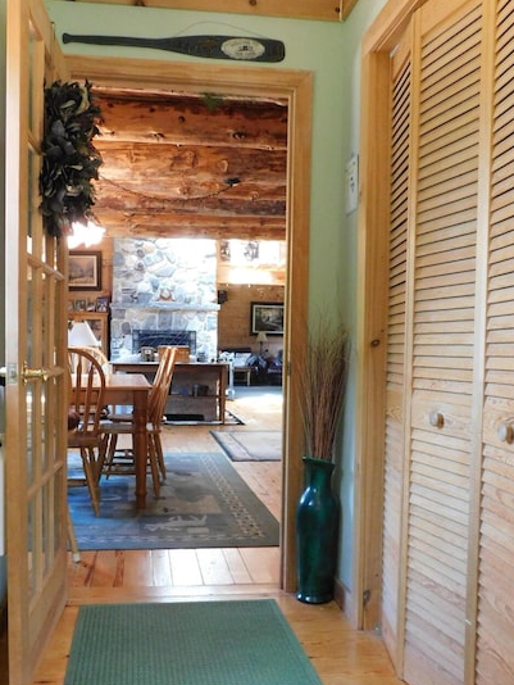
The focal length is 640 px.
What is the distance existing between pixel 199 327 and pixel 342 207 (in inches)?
289

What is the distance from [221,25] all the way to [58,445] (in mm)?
1747

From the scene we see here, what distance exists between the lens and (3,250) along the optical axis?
2146 millimetres

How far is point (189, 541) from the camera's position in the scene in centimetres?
321

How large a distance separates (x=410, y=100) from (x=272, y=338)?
12.2 m

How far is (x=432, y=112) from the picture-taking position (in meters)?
1.86

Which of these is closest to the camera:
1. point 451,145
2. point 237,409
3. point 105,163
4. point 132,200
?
point 451,145

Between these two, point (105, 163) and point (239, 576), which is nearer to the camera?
point (239, 576)

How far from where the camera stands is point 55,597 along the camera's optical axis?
7.14 ft

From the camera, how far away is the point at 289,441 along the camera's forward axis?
8.69 feet

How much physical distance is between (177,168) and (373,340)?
480 cm

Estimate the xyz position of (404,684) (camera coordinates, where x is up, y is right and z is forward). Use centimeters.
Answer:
(-102, 44, 186)

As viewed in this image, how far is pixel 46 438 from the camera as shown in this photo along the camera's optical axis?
82.5 inches

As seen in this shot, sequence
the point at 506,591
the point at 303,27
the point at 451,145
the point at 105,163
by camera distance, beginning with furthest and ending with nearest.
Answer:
the point at 105,163 → the point at 303,27 → the point at 451,145 → the point at 506,591

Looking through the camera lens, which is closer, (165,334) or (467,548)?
(467,548)

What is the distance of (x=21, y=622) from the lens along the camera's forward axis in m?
1.67

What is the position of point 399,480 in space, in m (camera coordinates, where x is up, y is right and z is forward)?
(-0.44, 0.45, 2.00)

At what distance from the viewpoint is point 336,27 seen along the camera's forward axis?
2.68 m

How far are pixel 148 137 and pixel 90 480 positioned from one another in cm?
319

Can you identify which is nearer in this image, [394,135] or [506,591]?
[506,591]

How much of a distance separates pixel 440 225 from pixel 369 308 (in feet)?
1.64

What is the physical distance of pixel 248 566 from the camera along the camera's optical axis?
9.42 feet

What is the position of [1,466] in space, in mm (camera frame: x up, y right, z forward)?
(-335, -688, 1698)
